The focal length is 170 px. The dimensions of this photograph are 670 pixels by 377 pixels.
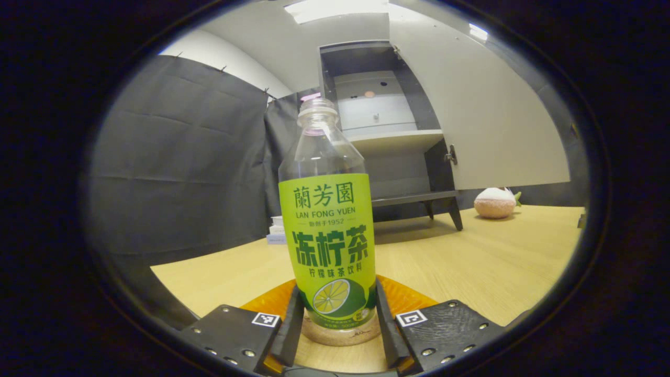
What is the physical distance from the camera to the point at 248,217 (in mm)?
1019

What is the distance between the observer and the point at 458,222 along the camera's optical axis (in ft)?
1.25

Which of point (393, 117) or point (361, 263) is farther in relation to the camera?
point (393, 117)

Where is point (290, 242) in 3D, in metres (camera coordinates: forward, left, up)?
(0.101, 0.028, -0.038)

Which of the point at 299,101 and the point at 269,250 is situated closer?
the point at 269,250

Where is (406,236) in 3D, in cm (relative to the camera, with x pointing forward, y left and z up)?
(45.9, -21.8, -15.9)

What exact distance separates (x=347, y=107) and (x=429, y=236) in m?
0.79

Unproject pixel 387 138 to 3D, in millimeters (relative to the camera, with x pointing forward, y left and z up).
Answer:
(466, -159, 180)

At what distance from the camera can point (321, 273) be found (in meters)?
0.09

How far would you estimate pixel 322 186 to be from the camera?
0.303 feet

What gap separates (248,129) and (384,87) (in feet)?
3.35

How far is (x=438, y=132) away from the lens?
41.0 cm

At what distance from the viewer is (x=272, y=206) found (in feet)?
3.95

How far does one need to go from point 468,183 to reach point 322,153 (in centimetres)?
39.3

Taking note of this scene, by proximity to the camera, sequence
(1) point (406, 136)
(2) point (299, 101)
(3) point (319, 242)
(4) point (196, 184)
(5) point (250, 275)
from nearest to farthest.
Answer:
(3) point (319, 242) → (5) point (250, 275) → (1) point (406, 136) → (4) point (196, 184) → (2) point (299, 101)

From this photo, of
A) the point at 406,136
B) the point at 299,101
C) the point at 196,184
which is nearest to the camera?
the point at 406,136

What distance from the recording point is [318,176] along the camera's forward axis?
0.307ft

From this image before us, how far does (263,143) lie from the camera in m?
1.29

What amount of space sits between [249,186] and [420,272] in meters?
1.16

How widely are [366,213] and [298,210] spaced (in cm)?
4.1

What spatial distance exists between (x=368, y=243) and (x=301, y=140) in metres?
0.09

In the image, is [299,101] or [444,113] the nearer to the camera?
[444,113]

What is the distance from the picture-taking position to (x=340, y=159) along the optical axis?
0.329 ft
